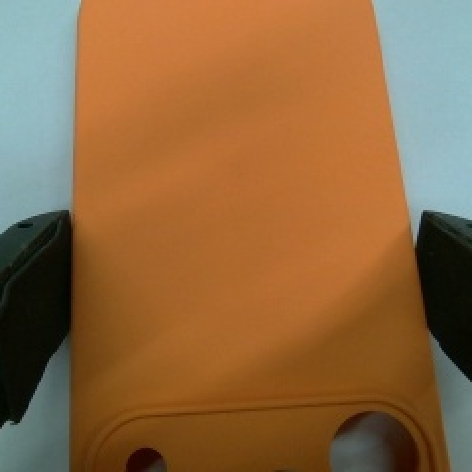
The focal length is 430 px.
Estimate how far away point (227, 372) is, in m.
0.08
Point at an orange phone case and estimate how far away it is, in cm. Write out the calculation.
Location: (248, 331)
Edge pixels: (75, 236), (410, 236)
Apparent size = 410 - 75 = 335 px
True size ≈ 6.9 cm
Depth = focal length · true size / apparent size = 430 · 6.9 / 335 = 8.9 cm
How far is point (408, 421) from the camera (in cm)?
7.8
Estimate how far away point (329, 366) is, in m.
0.08
